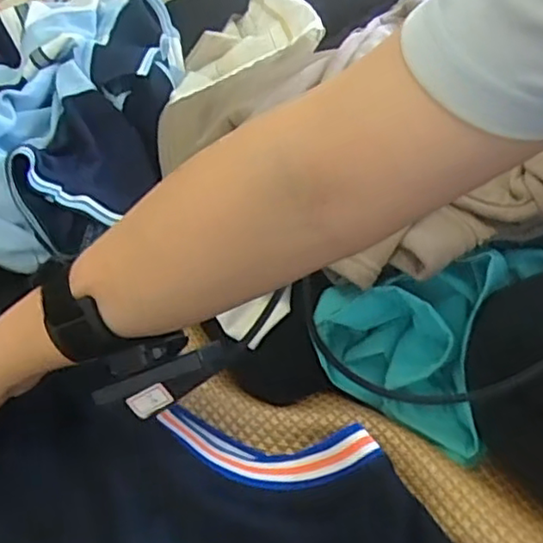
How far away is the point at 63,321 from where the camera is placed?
1.061 feet

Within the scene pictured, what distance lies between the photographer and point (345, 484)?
0.369m

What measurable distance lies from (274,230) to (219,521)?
7.48 inches

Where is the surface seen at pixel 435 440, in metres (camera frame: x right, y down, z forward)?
(0.098, 0.101, 0.395)

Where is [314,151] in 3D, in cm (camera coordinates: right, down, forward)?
(1.7, -4.7, 24.6)

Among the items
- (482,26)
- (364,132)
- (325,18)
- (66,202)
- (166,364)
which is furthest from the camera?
(325,18)

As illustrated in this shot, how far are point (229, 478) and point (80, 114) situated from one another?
344 millimetres

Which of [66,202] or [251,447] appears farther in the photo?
[66,202]

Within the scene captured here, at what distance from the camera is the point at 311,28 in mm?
548

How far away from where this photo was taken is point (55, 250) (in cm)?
51.0

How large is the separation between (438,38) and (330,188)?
0.229 ft

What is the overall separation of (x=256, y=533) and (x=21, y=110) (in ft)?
1.343

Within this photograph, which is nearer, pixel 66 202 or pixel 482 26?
pixel 482 26

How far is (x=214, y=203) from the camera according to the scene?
0.877 ft

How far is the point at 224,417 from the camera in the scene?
1.407ft

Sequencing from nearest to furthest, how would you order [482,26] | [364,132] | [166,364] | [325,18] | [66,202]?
1. [482,26]
2. [364,132]
3. [166,364]
4. [66,202]
5. [325,18]

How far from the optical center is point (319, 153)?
0.246 meters

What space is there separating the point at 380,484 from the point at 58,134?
40.1cm

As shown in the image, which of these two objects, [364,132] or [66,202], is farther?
[66,202]

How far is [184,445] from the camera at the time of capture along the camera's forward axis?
0.400 metres

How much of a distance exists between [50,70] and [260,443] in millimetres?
393

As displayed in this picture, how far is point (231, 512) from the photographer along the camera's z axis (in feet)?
1.235

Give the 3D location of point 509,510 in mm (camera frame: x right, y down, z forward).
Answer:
(127, 127, 354)
